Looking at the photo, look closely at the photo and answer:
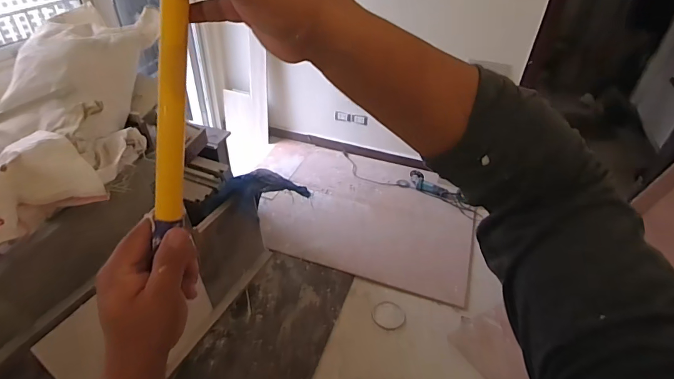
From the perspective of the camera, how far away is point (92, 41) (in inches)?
52.96

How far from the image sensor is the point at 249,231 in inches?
67.80

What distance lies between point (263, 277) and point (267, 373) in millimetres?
460

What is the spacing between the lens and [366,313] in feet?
5.733

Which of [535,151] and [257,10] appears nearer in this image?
[257,10]

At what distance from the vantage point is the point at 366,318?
173.4 centimetres

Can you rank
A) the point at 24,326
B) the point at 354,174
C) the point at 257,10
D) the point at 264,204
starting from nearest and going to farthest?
the point at 257,10, the point at 24,326, the point at 264,204, the point at 354,174

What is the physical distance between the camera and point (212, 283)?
163.8 cm

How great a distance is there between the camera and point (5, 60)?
4.873ft

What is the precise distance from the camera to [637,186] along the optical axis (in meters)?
2.101

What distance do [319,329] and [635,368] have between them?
5.154 feet

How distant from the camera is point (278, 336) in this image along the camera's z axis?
166.1 centimetres

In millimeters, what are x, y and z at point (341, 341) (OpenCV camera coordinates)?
(17, 650, 1650)

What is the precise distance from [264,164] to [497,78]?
2.424m

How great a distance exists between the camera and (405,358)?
1632 millimetres

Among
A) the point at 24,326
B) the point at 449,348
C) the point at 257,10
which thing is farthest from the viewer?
the point at 449,348

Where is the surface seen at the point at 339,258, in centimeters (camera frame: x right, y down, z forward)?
(1.5, 37.5, 209.9)

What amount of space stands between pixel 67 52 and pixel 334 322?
4.769 feet

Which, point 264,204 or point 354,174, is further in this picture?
point 354,174

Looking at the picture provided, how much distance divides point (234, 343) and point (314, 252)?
62.7cm

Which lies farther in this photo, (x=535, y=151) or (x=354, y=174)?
(x=354, y=174)

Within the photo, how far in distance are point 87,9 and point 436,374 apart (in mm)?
2054

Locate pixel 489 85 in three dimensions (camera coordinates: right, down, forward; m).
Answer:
(0.113, -0.077, 0.287)
